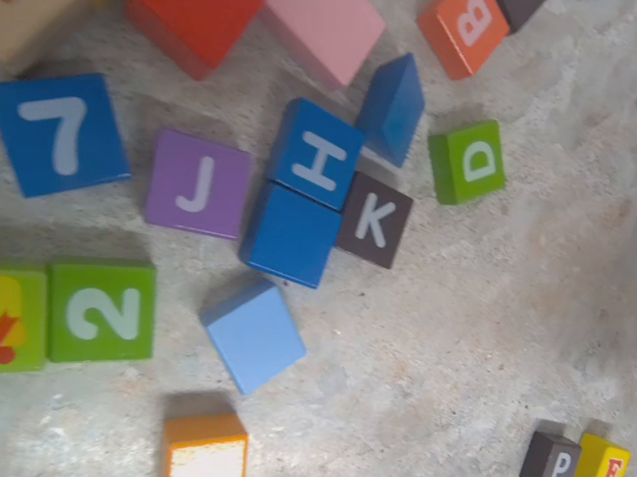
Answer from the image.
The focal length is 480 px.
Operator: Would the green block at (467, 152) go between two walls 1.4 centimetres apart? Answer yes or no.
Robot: No.
